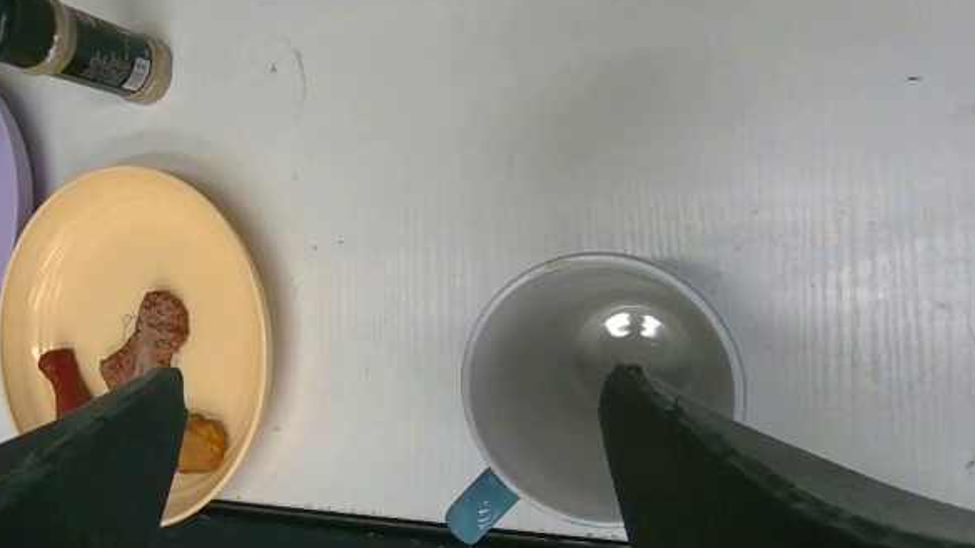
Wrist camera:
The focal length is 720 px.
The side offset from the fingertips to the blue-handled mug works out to 8.4 centimetres to the right.
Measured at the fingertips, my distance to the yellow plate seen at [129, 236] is 31.5 centimetres.
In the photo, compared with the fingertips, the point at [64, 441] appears lower.
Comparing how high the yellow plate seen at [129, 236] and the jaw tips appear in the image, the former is higher.
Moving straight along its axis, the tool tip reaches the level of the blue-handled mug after 10.6 centimetres.
